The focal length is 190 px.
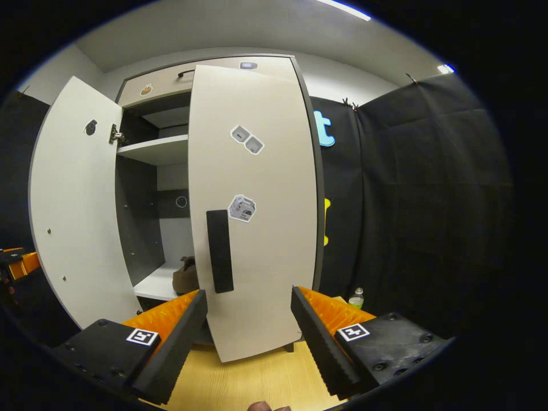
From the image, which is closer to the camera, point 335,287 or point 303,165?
point 303,165

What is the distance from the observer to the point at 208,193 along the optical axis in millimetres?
286

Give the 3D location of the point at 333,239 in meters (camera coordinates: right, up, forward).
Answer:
(0.401, -0.251, 1.158)

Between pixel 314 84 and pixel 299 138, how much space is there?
126.3 centimetres

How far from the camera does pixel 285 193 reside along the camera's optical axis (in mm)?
359

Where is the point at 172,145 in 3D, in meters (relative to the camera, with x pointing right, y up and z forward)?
(-0.257, 0.182, 0.396)

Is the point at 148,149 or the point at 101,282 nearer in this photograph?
the point at 101,282

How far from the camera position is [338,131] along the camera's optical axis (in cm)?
115.7

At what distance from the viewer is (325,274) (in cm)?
115.8

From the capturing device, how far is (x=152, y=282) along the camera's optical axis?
1.406ft

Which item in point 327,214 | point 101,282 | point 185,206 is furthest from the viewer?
point 327,214

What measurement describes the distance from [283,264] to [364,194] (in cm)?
105.6

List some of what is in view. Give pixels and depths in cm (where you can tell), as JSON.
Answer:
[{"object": "floor", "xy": [247, 379]}, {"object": "small bottle", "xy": [358, 297], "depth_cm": 58.3}]

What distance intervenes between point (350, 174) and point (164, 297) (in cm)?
126.0

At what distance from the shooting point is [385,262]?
3.149 feet

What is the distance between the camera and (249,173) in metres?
0.321

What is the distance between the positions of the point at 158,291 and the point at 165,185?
1.498 feet

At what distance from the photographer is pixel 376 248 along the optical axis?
1052 millimetres
